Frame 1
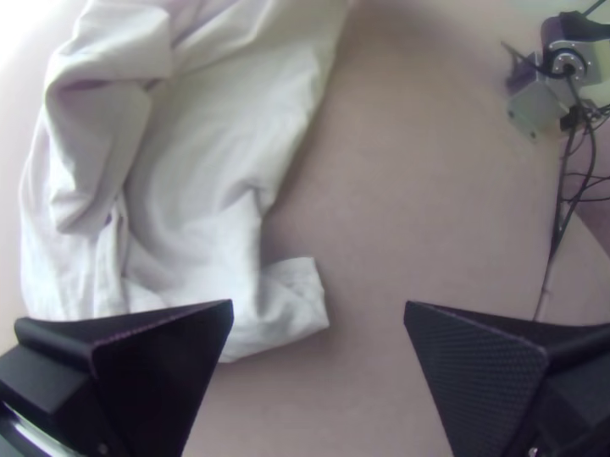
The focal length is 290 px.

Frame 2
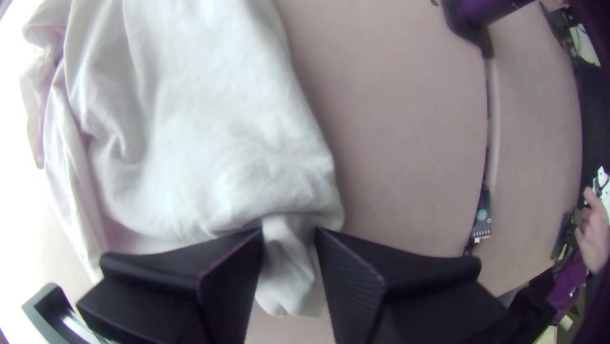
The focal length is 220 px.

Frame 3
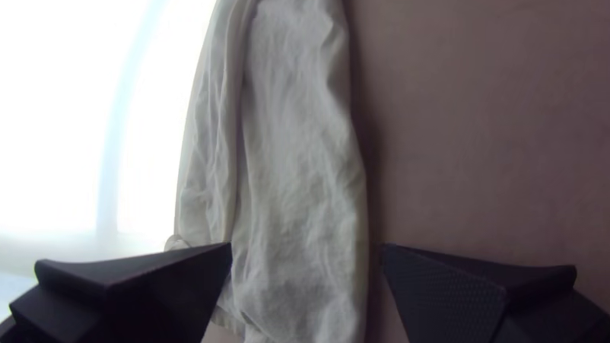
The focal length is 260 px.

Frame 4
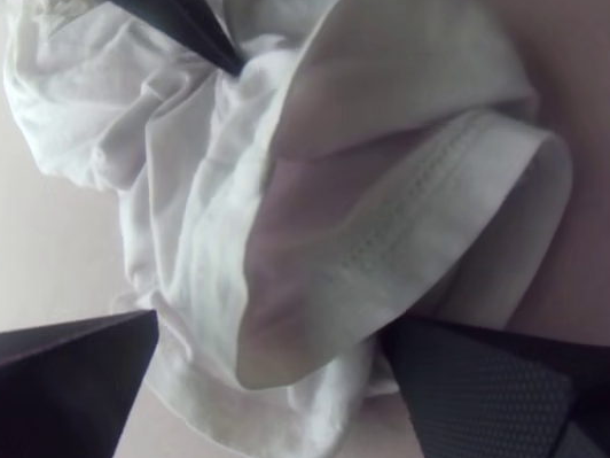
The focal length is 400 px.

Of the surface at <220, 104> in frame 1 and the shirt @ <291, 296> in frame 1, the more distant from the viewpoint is the surface at <220, 104> in frame 1.
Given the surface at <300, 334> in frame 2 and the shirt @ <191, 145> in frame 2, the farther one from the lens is the surface at <300, 334> in frame 2.
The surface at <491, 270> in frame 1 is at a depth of 9 in.
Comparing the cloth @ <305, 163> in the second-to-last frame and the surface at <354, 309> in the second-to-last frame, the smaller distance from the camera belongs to the surface at <354, 309> in the second-to-last frame.
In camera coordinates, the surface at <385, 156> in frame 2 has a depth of 5 in.
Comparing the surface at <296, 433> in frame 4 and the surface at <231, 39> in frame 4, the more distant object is the surface at <231, 39> in frame 4.
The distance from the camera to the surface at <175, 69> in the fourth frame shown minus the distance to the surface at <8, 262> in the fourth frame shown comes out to -4 in.
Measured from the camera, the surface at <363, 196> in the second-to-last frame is 5 in away.
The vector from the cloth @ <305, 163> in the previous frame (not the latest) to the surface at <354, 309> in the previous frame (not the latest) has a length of 4 in.
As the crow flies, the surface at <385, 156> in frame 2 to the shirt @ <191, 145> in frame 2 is 4 in.
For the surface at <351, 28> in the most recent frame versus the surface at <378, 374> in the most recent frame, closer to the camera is the surface at <351, 28> in the most recent frame.
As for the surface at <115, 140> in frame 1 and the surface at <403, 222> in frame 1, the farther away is the surface at <403, 222> in frame 1.
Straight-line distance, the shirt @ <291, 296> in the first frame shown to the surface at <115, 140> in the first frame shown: 6 in.
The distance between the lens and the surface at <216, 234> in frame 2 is 4 in.
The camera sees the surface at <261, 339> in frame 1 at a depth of 6 in.
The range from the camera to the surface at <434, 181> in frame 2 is 5 in.
